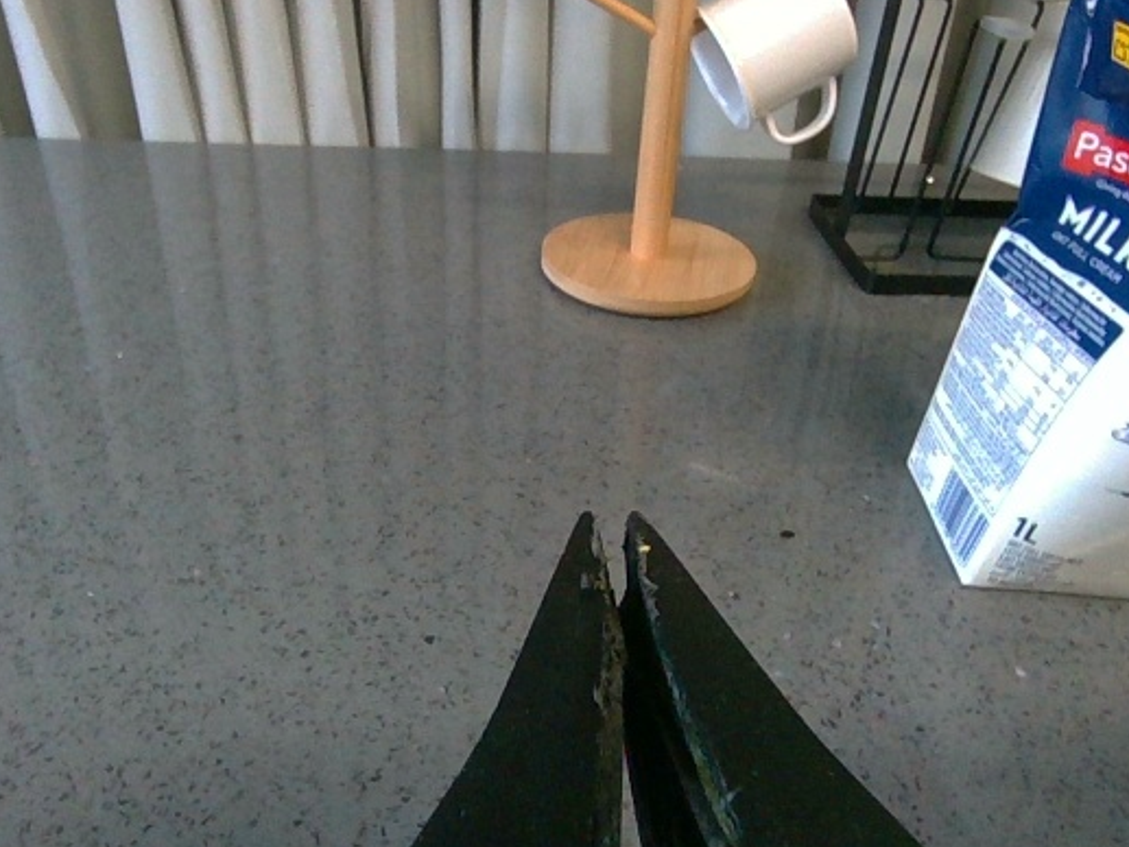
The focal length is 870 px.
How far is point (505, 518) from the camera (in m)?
0.33
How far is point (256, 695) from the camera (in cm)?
25.8
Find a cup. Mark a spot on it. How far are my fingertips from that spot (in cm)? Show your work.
Where the fingertips would meet: at (592, 526), depth ~ 10.2 cm
Cup: at (774, 44), depth ~ 44.1 cm
Forward = object depth - fingertip depth = 44.1 - 10.2 = 33.9 cm
Right of the fingertips ~ 12.2 cm
Down from the fingertips ~ -17.3 cm
Straight-line distance = sqrt(forward**2 + right**2 + down**2) = sqrt(33.9**2 + 12.2**2 + (-17.3)**2) = 40.0 cm
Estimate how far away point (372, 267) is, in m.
0.53
